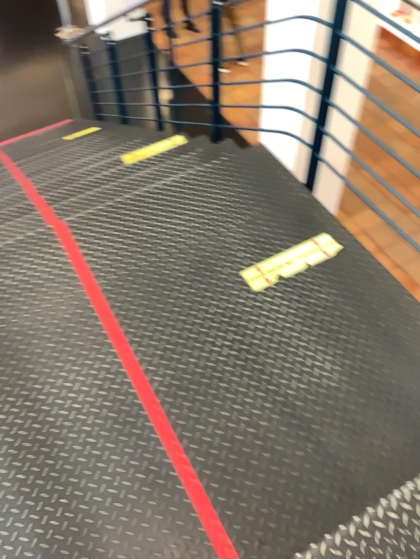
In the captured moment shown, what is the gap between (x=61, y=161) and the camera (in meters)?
3.62

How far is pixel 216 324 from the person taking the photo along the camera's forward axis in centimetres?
195

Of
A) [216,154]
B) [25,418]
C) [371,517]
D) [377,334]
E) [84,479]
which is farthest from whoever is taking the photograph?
[216,154]

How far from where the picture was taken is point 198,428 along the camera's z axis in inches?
67.8

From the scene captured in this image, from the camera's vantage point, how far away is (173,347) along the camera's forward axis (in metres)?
1.90

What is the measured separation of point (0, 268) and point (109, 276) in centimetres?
48

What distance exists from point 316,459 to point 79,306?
983mm

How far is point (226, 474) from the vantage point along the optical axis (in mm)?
1639

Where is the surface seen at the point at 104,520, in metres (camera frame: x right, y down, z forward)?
(-0.30, 0.68, 1.56)

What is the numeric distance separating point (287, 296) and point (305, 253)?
219 mm

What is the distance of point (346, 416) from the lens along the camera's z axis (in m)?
1.73

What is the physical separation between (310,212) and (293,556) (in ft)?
4.23

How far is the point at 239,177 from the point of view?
94.8 inches

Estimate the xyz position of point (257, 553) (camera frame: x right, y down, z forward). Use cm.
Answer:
(13, 74, 150)

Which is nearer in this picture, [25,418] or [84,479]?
[84,479]

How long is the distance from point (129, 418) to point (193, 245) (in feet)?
2.46

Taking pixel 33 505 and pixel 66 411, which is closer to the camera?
pixel 33 505

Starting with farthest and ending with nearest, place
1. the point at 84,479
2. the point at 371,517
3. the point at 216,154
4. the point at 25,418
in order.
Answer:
the point at 216,154, the point at 25,418, the point at 84,479, the point at 371,517

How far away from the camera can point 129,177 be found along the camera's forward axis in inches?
107

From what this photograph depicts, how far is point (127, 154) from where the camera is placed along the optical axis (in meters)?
3.34

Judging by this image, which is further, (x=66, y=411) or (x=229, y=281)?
(x=229, y=281)

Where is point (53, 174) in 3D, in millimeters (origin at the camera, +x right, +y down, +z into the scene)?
(-935, -628, 3215)

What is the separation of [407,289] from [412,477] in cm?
71
